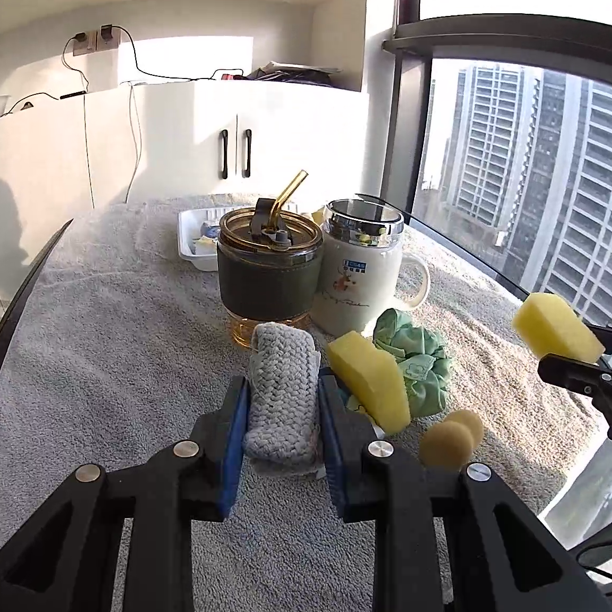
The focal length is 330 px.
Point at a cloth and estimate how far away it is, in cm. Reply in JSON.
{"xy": [281, 437], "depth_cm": 9.5}
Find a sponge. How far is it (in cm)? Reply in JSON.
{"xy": [364, 367], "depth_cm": 20.1}
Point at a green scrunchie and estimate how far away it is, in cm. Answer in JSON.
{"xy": [420, 356], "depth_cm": 23.4}
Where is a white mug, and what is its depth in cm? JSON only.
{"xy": [364, 257], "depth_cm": 27.5}
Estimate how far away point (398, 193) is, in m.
0.928
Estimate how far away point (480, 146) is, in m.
0.698
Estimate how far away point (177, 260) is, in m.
0.446
